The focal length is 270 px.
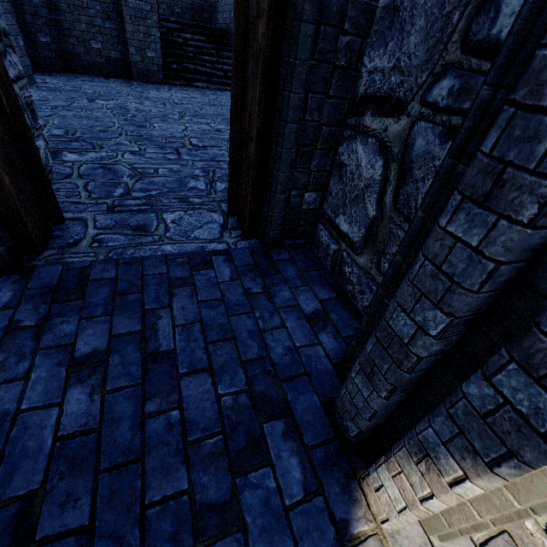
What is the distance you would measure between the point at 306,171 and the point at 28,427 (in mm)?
2469

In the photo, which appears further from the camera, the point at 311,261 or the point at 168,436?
the point at 311,261

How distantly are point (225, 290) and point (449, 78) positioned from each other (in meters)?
1.85

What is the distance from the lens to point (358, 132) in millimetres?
1980

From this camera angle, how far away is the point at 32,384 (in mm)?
1439

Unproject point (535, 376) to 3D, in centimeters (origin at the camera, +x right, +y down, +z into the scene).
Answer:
(58, 23, 60)

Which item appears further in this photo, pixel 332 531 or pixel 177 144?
pixel 177 144

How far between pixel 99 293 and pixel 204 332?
2.76ft

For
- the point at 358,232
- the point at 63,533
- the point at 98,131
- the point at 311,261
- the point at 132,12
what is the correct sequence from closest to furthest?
1. the point at 63,533
2. the point at 358,232
3. the point at 311,261
4. the point at 98,131
5. the point at 132,12

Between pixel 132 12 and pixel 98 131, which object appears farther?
pixel 132 12

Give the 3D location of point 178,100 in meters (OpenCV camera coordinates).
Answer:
(-2.75, -4.99, 7.88)

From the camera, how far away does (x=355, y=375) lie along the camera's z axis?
129 cm

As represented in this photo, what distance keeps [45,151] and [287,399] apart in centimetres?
365

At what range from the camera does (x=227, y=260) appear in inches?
97.5

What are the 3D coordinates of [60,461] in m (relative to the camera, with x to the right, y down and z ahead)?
(-0.94, 0.83, 1.21)

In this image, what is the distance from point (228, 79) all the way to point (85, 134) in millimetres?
8532

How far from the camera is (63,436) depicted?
1.28 m

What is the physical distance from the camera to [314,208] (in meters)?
2.72

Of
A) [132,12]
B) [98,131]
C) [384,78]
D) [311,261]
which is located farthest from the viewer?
[132,12]

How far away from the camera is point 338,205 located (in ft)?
7.57

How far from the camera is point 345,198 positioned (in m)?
2.21

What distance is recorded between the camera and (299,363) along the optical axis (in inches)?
69.1

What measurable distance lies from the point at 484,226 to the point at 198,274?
196cm
